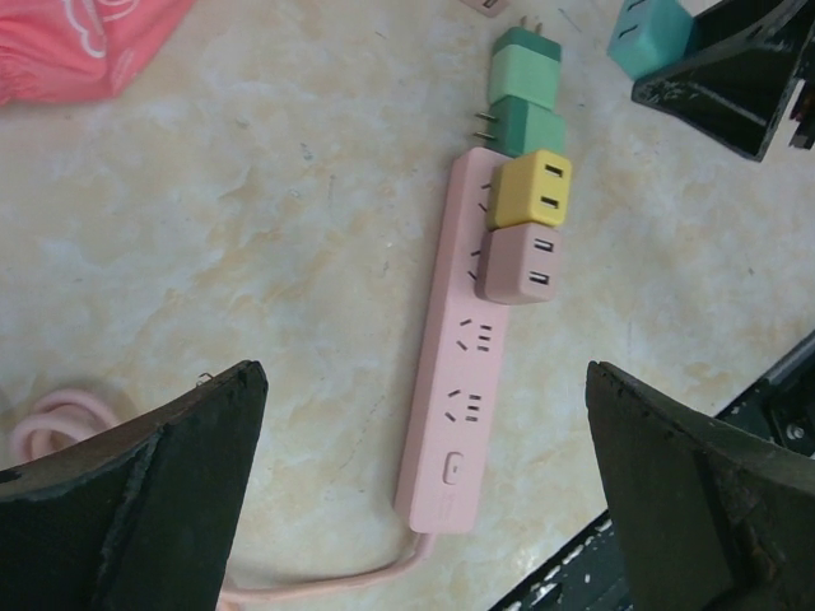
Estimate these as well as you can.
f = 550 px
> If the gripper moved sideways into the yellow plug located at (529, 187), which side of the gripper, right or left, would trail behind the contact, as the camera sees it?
left
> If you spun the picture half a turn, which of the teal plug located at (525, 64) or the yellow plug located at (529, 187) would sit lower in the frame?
the teal plug
